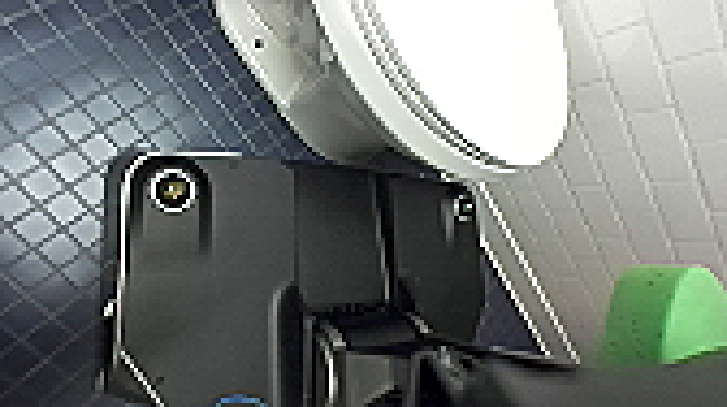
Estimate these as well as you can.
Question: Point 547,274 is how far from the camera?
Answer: 1150 millimeters

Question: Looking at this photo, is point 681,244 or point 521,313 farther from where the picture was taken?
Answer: point 521,313

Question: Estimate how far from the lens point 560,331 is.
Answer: 1279 millimeters

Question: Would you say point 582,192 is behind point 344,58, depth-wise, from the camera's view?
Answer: yep

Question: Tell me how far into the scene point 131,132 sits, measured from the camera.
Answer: 717 millimeters

